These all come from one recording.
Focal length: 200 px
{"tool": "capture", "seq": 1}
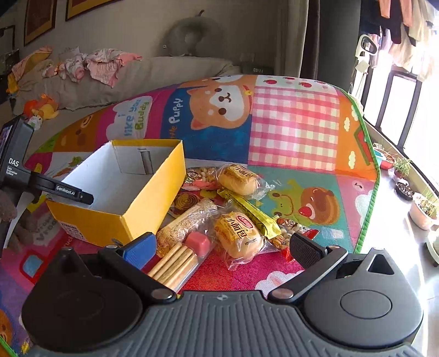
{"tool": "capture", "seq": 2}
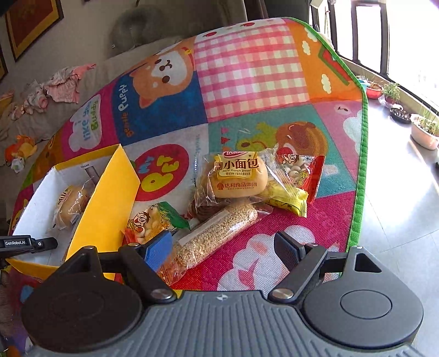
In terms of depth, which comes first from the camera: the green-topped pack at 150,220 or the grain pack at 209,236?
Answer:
the grain pack
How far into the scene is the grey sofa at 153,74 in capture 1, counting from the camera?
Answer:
97 cm
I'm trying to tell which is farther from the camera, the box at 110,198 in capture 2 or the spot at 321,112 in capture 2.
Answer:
the spot at 321,112 in capture 2
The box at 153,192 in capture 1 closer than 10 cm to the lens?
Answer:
no
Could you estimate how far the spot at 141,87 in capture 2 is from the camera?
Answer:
37 cm
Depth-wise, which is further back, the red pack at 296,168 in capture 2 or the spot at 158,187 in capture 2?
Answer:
the spot at 158,187 in capture 2
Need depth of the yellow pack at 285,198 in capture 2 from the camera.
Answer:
21 cm
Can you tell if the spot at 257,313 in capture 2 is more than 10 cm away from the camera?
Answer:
no
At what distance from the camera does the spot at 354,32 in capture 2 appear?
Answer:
179 cm
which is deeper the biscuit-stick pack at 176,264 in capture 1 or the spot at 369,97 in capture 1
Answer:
the spot at 369,97 in capture 1
